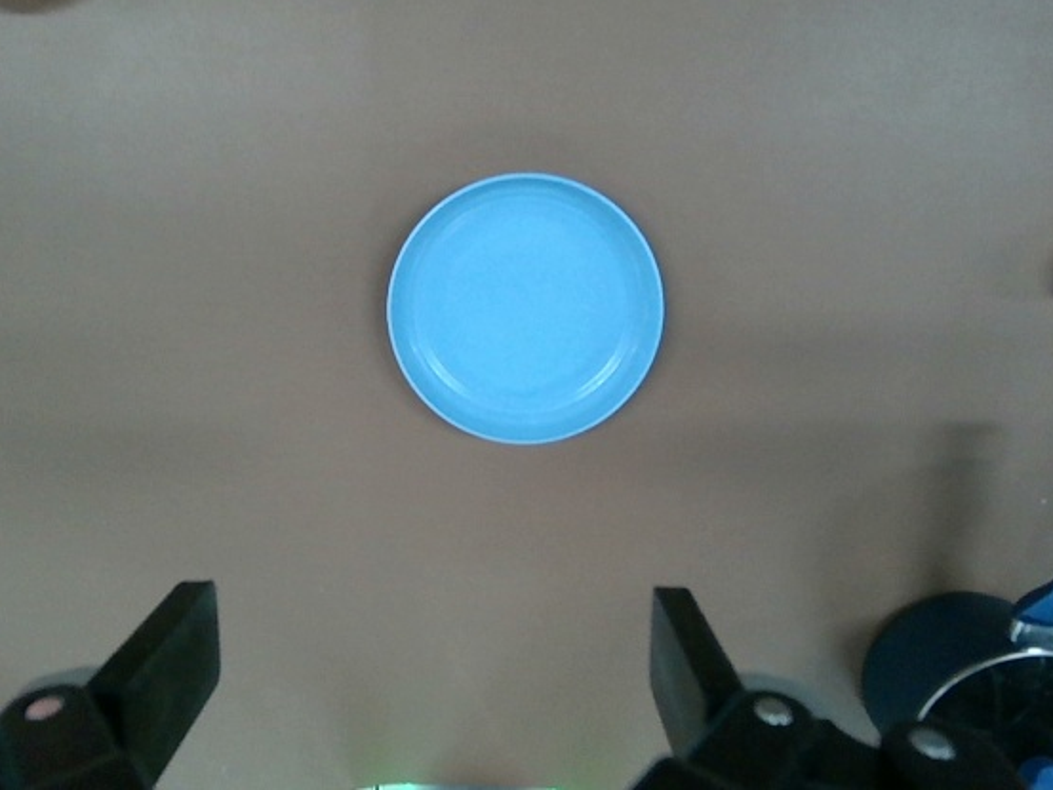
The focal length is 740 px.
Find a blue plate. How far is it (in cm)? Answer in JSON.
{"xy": [522, 307], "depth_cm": 54.6}
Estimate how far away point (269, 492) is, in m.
0.588
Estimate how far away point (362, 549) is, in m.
0.599
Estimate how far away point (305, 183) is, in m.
0.534
